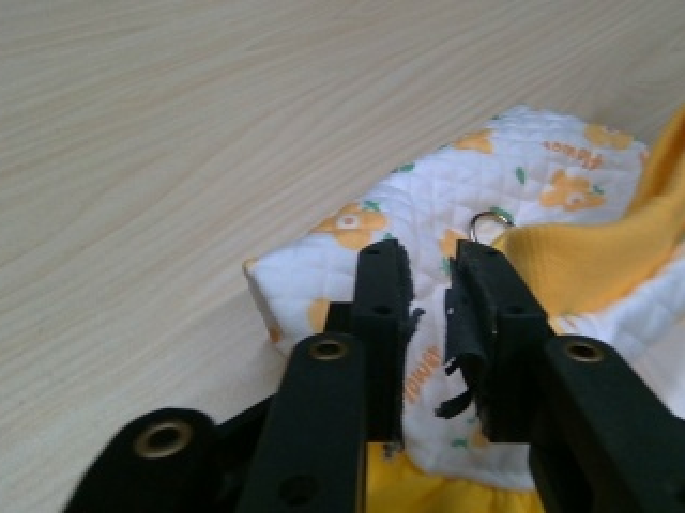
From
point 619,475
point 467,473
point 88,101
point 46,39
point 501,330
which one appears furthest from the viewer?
point 46,39

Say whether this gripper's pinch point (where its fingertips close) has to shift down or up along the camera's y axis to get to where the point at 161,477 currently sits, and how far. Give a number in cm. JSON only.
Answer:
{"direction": "down", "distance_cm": 1.7}

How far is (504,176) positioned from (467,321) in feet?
0.479

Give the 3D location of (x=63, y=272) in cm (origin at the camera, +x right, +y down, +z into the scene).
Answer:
(-11.4, 0.7, 20.1)

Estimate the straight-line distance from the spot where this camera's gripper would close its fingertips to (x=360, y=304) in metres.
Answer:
0.038

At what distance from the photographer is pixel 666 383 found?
18.3 cm

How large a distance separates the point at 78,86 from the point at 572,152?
269mm

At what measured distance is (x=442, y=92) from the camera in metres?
0.292

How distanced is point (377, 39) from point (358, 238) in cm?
21.1

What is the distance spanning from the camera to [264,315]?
0.560ft

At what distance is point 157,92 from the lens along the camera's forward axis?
0.274 m

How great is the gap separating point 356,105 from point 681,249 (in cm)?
18.9

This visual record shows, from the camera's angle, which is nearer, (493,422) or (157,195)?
(493,422)

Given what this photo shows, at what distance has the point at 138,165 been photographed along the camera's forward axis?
239 millimetres

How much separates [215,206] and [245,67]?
0.116m

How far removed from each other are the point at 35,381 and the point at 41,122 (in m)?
0.145

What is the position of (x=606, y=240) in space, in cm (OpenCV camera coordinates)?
(7.9, -0.5, 13.2)

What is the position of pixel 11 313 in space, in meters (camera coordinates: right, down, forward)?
(-0.126, 0.022, 0.190)

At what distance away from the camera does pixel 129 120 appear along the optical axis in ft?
0.848

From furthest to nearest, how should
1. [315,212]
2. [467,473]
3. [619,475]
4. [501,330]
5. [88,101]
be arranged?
[88,101], [315,212], [467,473], [501,330], [619,475]

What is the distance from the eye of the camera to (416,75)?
302mm

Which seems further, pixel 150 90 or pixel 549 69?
pixel 549 69

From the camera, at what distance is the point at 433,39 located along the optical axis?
331mm

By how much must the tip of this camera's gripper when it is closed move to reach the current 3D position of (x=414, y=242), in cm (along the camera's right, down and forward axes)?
(0.8, -1.3, 6.9)

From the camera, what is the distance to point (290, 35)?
31.9 centimetres

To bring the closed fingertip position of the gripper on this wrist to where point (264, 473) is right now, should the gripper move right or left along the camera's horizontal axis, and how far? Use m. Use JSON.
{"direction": "left", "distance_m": 0.029}
